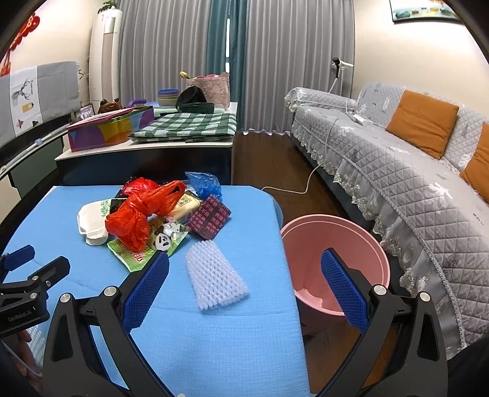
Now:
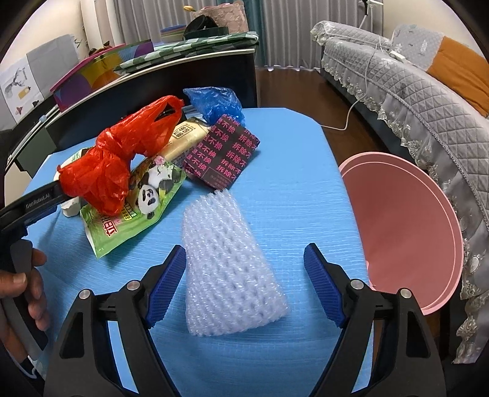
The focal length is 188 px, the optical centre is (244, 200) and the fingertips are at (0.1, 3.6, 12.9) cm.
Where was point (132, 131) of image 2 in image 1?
[155, 201]
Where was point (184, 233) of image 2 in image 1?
[189, 261]
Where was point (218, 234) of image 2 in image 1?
[207, 265]
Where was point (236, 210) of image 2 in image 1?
[217, 251]
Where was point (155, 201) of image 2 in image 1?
[168, 244]
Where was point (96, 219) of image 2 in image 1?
[123, 251]
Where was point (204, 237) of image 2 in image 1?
[200, 266]
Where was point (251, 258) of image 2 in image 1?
[227, 276]
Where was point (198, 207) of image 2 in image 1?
[195, 249]
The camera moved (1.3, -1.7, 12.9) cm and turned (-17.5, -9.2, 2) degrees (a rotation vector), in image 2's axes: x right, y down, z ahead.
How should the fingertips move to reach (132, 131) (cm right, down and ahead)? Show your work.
In image 1: (155, 201)
Lens distortion: too large to triangulate
Depth ≈ 14.3 cm
Right of the camera ≈ -10.4 cm
Down from the camera ≈ -6.4 cm
Offset = (right, down, depth) - fingertips = (-10.4, -6.4, 14.3) - (0.1, 3.6, 12.9) = (-10.5, -10.0, 1.4) cm
If I closed now, would that point be between the fingertips? no
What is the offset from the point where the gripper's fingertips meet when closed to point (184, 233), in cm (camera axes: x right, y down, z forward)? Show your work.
In image 1: (189, 261)
Lens distortion: too large to triangulate
Depth ≈ 14.0 cm
Right of the camera ≈ -4.6 cm
Down from the camera ≈ 2.6 cm
Offset = (right, down, depth) - fingertips = (-4.6, 2.6, 14.0) - (0.1, 3.6, 12.9) = (-4.7, -1.0, 1.1) cm
If I closed now, would that point be between the fingertips? maybe
